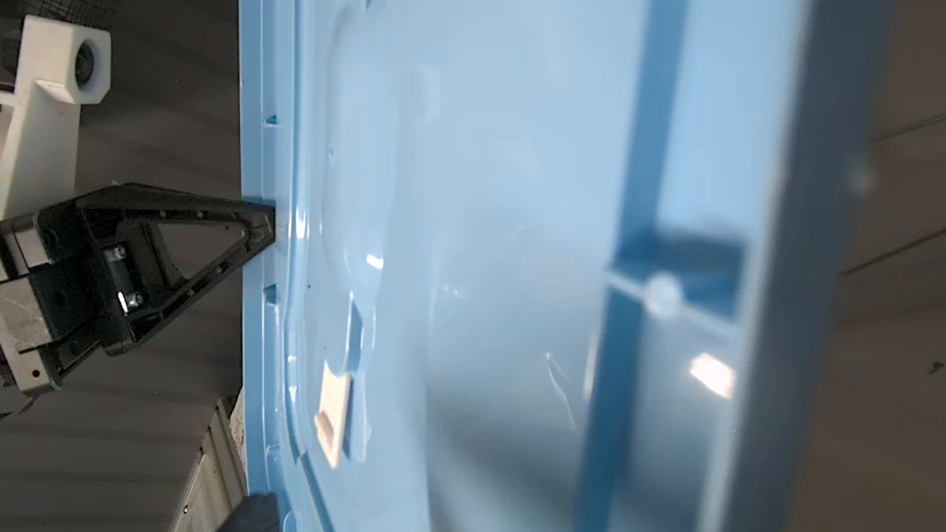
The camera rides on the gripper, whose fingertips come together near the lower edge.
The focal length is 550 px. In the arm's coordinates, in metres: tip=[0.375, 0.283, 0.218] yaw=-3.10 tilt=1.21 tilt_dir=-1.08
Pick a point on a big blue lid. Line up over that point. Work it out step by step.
Big blue lid: at (532, 157)
Going straight down, the gripper lands at: (450, 525)
Error right in the picture ~ 0.046 m
Error up in the picture ~ 0.036 m
Picture right, in the arm's axes = (cos(yaw), sin(yaw)) = (cos(-3.10), sin(-3.10)) = (-0.999, -0.042)
Picture up, in the arm's axes = (-sin(yaw), cos(yaw)) = (0.042, -0.999)
Move = error right * picture right + error up * picture up = 0.046 * (-0.999, -0.042) + 0.036 * (0.042, -0.999) = (-0.044, -0.038) m
Goal = tip + move = (0.375, 0.283) + (-0.044, -0.038) = (0.331, 0.245) m
Length of the move = sqrt((-0.044)**2 + (-0.038)**2) = 0.058 m
Lined up before moving (within 0.02 m)? 0.058 >= 0.02, so no
